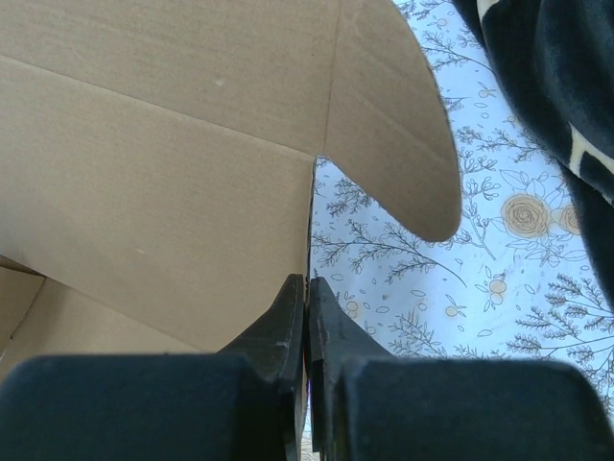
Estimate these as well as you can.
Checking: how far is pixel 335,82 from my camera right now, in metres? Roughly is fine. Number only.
0.12
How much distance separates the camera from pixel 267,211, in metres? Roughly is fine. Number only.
0.17
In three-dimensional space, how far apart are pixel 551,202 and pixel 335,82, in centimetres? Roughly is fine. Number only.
30
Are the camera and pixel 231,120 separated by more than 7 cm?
Yes.
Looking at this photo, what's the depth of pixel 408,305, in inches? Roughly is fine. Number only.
13
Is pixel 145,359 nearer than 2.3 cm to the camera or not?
No.
